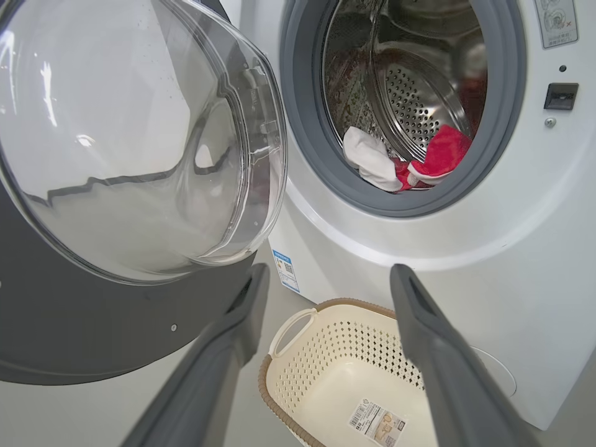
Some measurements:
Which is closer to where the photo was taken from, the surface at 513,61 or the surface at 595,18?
The surface at 595,18

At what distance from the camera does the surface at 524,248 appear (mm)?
Approx. 286 millimetres

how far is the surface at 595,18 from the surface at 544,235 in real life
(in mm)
Approx. 172 millimetres

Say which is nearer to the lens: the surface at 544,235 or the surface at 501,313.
The surface at 544,235

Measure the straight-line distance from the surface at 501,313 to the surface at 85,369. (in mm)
Approx. 424 millimetres

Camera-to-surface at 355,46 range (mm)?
Approx. 655 millimetres

